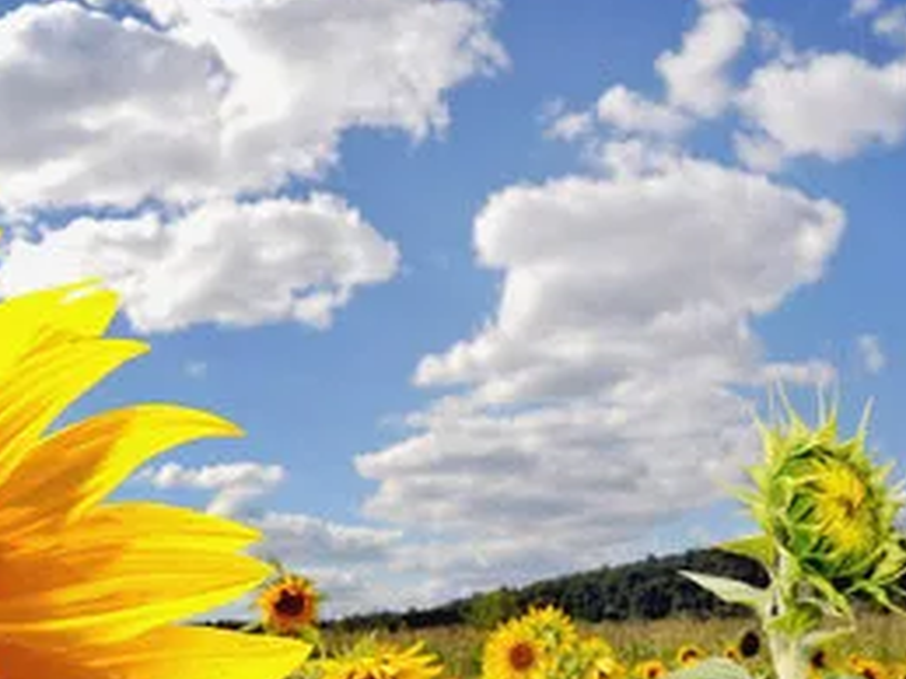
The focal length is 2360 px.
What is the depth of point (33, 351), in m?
0.567
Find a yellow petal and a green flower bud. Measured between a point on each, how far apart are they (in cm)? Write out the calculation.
Yellow petal: pixel (141, 677), depth: about 57.6 cm
Green flower bud: pixel (830, 509), depth: about 90.3 cm
Offset in the image plane: about 27.2 cm
Depth offset = 90.3 - 57.6 = 32.7 cm
Total distance = sqrt(offset in the image plane^2 + depth offset^2) = sqrt(27.2^2 + 32.7^2) = 42.5 cm
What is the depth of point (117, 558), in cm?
57.4
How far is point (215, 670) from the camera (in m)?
0.567
